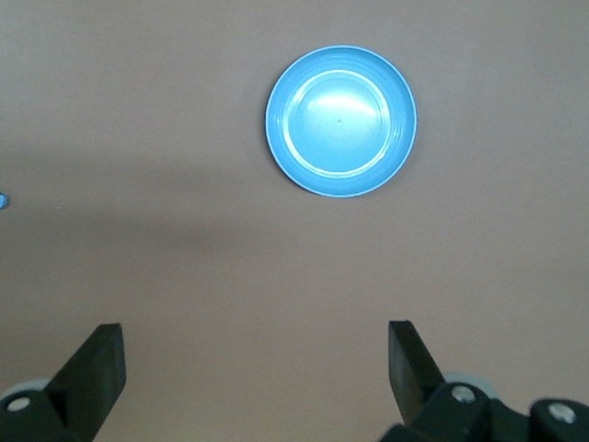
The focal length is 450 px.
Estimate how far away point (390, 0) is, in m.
0.60
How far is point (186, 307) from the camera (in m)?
0.63
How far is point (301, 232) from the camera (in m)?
0.62
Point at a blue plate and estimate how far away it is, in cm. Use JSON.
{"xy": [339, 109], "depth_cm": 60.1}
